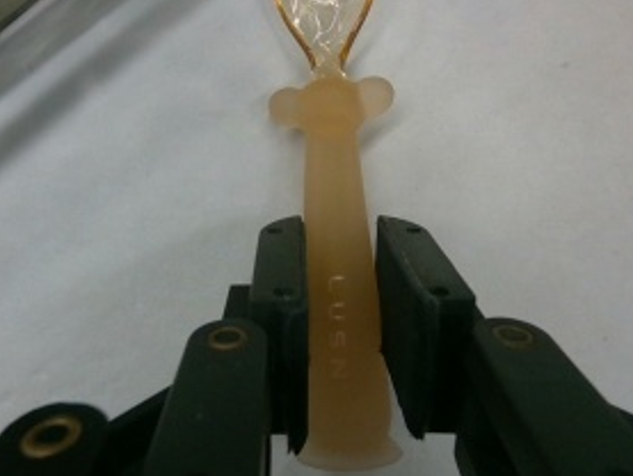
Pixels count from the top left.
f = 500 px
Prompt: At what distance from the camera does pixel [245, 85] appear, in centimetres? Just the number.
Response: 11.6

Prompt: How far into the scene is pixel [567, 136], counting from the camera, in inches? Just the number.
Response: 4.8

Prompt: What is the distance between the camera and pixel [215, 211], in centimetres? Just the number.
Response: 11.3

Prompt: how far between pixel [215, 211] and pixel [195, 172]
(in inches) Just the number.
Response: 0.4

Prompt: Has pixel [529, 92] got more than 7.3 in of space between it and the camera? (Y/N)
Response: N

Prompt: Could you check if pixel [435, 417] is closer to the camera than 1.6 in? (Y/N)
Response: N

